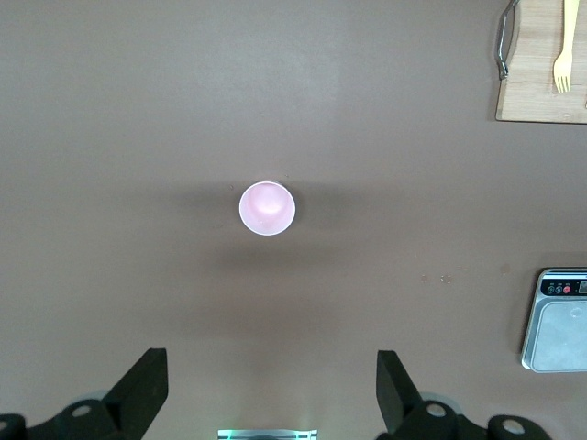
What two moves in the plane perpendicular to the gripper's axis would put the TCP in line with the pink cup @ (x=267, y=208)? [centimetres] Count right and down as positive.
(-3.6, -5.1)
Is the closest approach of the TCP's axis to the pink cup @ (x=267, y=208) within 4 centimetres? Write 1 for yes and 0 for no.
0
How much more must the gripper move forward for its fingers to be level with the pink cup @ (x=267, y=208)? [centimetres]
40.8
